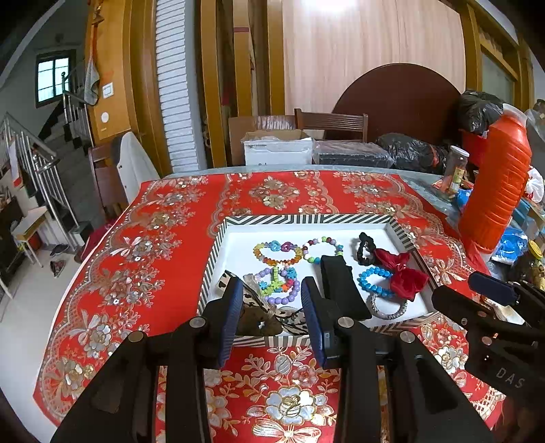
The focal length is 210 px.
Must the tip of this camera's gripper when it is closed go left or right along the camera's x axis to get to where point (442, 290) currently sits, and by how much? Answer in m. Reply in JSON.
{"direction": "right", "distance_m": 0.120}

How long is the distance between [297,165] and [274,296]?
1.790 ft

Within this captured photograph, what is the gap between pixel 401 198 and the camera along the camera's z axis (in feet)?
1.66

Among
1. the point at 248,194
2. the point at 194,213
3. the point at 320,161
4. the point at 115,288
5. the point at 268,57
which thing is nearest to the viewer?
the point at 115,288

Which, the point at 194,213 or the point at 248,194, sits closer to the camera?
the point at 194,213

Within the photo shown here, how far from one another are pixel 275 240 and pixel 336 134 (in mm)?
1006

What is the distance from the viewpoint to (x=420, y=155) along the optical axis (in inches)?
29.89

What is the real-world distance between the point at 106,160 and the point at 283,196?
3.816 feet

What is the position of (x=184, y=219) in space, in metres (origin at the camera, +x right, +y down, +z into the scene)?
(-0.202, -0.022, 0.449)

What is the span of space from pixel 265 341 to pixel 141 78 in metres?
1.33

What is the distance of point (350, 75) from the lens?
0.92 metres

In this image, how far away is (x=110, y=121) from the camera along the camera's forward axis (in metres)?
0.83

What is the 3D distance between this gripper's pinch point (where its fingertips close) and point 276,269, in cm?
17.4

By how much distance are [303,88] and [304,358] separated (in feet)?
4.13

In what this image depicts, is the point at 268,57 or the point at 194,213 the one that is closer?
the point at 194,213

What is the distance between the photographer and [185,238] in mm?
394

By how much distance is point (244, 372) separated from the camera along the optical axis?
0.20 m

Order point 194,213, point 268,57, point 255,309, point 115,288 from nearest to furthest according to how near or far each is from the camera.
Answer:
point 255,309, point 115,288, point 194,213, point 268,57

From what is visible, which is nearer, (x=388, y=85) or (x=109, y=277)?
(x=109, y=277)

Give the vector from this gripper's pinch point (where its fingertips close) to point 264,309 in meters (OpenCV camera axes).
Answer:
(-0.010, 0.060, 0.102)

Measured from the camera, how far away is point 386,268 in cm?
30.1

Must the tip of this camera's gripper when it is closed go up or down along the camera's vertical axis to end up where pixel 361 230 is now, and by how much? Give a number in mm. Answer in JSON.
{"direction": "up", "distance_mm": 32}

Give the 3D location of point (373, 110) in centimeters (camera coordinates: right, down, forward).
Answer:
(59.0, -69.6, 98.9)

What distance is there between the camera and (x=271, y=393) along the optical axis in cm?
17.6

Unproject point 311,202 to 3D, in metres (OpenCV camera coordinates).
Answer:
(0.092, -0.062, 0.488)

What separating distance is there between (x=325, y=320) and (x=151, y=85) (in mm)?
1311

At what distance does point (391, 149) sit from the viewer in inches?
30.68
